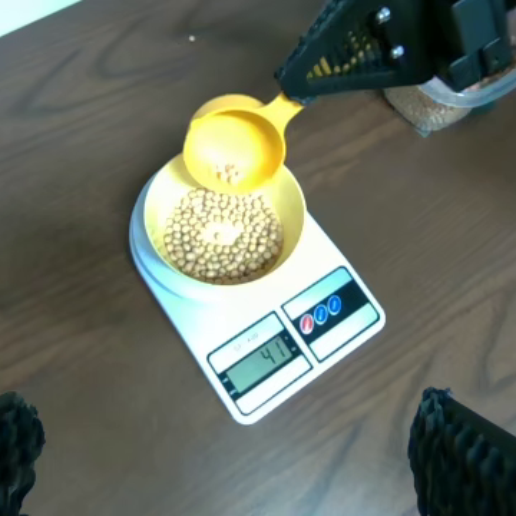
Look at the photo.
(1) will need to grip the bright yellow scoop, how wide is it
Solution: approx. 6.2 cm
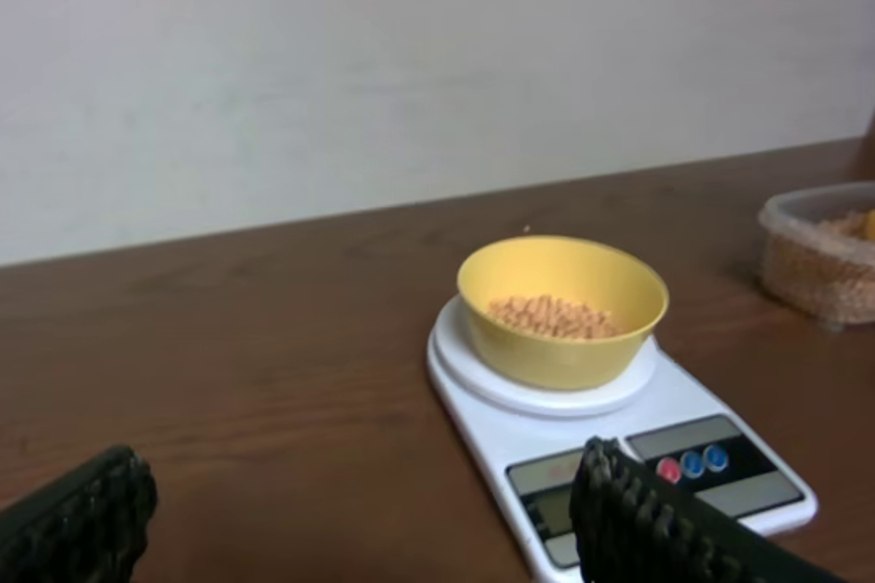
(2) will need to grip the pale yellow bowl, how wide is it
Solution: approx. 10.9 cm
